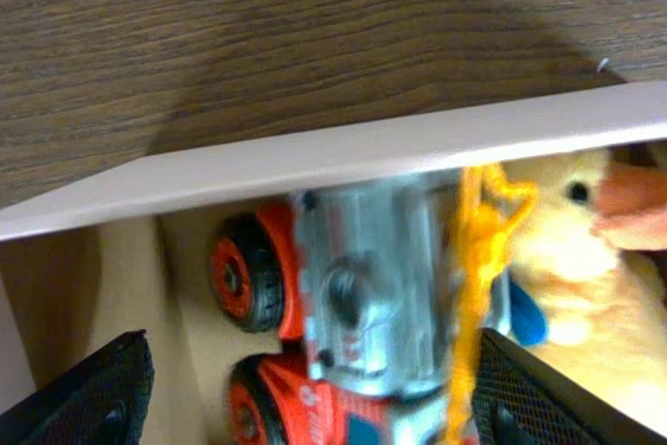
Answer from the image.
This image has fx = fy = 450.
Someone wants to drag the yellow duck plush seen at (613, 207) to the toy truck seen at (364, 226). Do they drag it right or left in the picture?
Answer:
Left
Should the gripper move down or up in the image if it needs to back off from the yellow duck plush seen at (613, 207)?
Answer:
Down
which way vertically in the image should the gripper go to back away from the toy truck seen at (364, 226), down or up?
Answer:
Down
